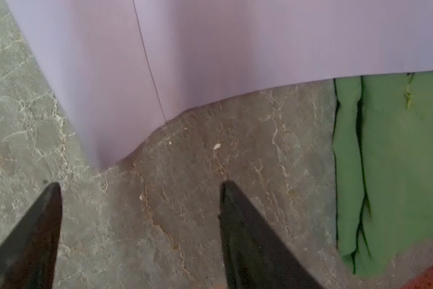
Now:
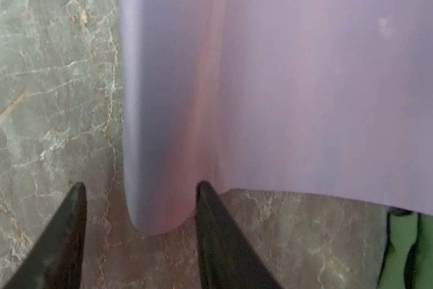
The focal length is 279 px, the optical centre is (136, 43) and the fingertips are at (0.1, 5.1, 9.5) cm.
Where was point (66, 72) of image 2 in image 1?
out of view
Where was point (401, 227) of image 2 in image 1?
[343, 86]
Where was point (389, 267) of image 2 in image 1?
[338, 122]
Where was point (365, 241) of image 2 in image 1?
[314, 104]
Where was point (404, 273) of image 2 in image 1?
[356, 125]
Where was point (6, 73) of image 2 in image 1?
out of view
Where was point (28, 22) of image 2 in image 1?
out of view
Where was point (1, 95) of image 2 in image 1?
out of view
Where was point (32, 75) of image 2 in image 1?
out of view
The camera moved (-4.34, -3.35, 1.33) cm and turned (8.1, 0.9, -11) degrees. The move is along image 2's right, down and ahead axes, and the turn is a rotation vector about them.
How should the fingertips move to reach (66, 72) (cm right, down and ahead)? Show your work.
Match in image 1: out of view, so can't triangulate
Depth by eye ~ 13.1 cm
Right of the camera = (x - centre x) * depth / focal length = (66 - 136) * 13.1 / 279 = -3.3 cm
Down from the camera = (y - centre y) * depth / focal length = (72 - 43) * 13.1 / 279 = 1.4 cm
From the fingertips = (right, down, depth) - fingertips = (-3.3, 1.4, 13.1) - (0.1, 5.1, 9.5) = (-3.4, -3.7, 3.6) cm
Would the fingertips close on that exact spot? no
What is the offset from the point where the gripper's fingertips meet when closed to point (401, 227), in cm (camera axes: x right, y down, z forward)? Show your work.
Match in image 1: (343, 86)
Lens distortion: small
With the camera's turn undone = (343, 86) rotated by (-8.1, -0.9, 11) degrees = (329, 167)
Disparity in x = 329 - 401 = -72 px
Pixels from centre = 329 - 136 = 193 px
Depth = (focal length * move right - pixels from centre * move ahead) / disparity = (279 * (-4.34) - 193 * 1.33) / (-72) = (-1210.86 - 256.69) / (-72) = -1467.55 / (-72) = 20.4 cm
Right of the camera ~ 19.4 cm
Down from the camera ~ 12.6 cm
From the fingertips = (right, down, depth) - fingertips = (19.4, 12.6, 20.4) - (0.1, 5.1, 9.5) = (19.3, 7.5, 10.9) cm
Would the fingertips close on that exact spot? no
